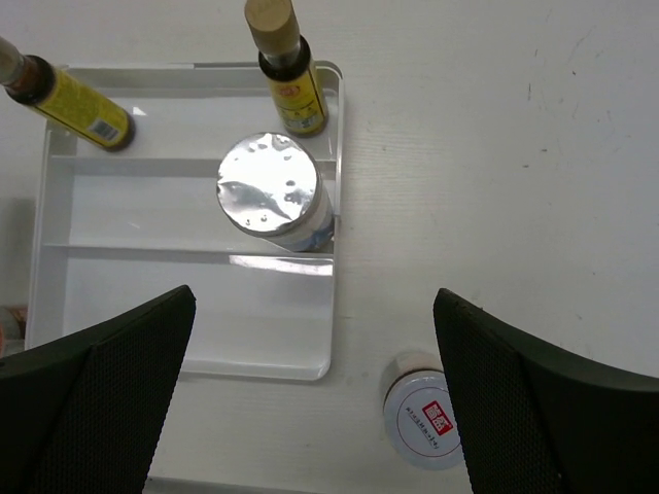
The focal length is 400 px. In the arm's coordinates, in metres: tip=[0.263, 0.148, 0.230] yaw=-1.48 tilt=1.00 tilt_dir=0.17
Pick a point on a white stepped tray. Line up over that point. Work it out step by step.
White stepped tray: pixel (134, 226)
Where the gripper would land: (351, 298)
Gap right in the picture ≈ -0.209 m
Gap up in the picture ≈ 0.066 m
Picture right, in the arm's axes = (cos(yaw), sin(yaw)) = (cos(-1.48), sin(-1.48)) = (0.091, -0.996)
Picture up, in the arm's axes = (-sin(yaw), cos(yaw)) = (0.996, 0.091)
Move = gap right × picture right + gap up × picture up = -0.209 × (0.091, -0.996) + 0.066 × (0.996, 0.091) = (0.047, 0.214) m
Goal = tip + move = (0.263, 0.148) + (0.047, 0.214) = (0.310, 0.362) m
Length of the move = √(0.047² + 0.214²) = 0.219 m
Already lined up (within 0.02 m)? 0.219 ≥ 0.02, so no
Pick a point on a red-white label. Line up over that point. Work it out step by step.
Red-white label: pixel (434, 411)
Where the gripper would land: (351, 298)
Gap right in the picture ≈ 0.060 m
Gap up in the picture ≈ -0.072 m
Picture right, in the arm's axes = (cos(yaw), sin(yaw)) = (cos(-1.48), sin(-1.48)) = (0.091, -0.996)
Picture up, in the arm's axes = (-sin(yaw), cos(yaw)) = (0.996, 0.091)
Move = gap right × picture right + gap up × picture up = 0.060 × (0.091, -0.996) + (-0.072) × (0.996, 0.091) = (-0.066, -0.066) m
Goal = tip + move = (0.263, 0.148) + (-0.066, -0.066) = (0.197, 0.082) m
Length of the move = √((-0.066)² + (-0.066)²) = 0.093 m
Already lined up (within 0.02 m)? 0.093 ≥ 0.02, so no
